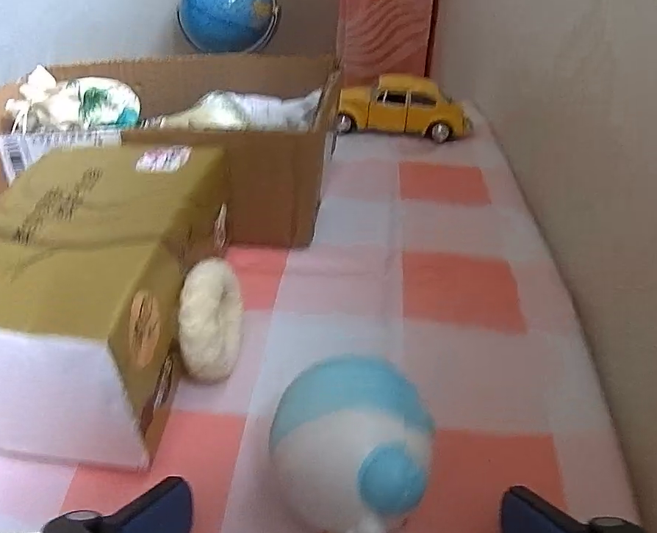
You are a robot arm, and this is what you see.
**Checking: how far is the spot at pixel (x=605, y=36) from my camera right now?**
Its depth is about 23.4 centimeters.

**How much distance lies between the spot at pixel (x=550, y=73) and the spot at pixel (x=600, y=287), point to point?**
Somewhere around 15.8 centimeters.

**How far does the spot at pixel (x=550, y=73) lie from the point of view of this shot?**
About 31.4 centimeters from the camera.

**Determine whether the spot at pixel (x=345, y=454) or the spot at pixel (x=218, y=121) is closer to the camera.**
The spot at pixel (x=345, y=454) is nearer the lens.

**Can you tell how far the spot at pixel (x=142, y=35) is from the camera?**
120.9 centimeters, roughly.

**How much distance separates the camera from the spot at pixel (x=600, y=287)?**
Roughly 23.1 centimeters.

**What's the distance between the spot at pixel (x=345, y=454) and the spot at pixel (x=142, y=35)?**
roughly 133.1 centimeters

